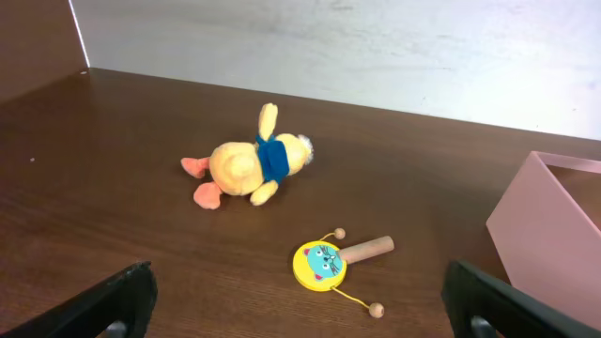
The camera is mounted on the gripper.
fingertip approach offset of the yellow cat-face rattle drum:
14.6 centimetres
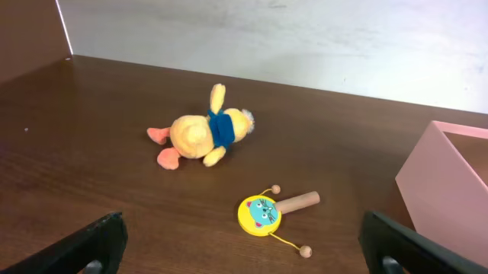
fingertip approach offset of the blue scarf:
24.8 centimetres
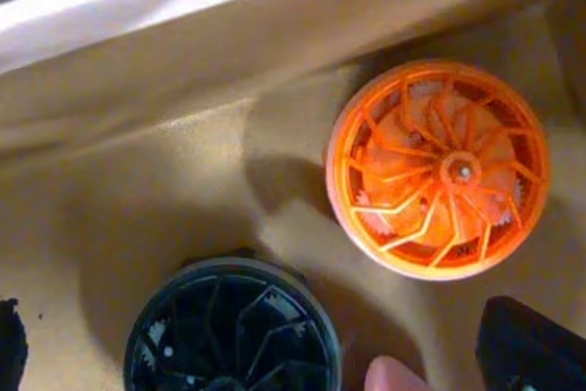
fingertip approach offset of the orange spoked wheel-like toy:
3.7 centimetres
